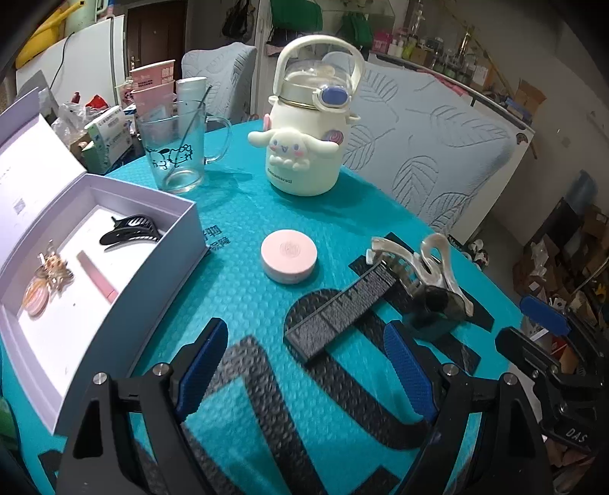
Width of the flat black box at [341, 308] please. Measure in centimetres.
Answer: 2.8 cm.
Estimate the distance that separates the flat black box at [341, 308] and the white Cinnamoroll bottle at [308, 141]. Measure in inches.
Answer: 6.2 in.
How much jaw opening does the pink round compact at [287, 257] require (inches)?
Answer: 1.9 in.
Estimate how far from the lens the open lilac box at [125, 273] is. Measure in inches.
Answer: 7.2 in.
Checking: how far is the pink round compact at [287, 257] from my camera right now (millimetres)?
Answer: 201 mm.
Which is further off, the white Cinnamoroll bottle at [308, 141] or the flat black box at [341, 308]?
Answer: The white Cinnamoroll bottle.
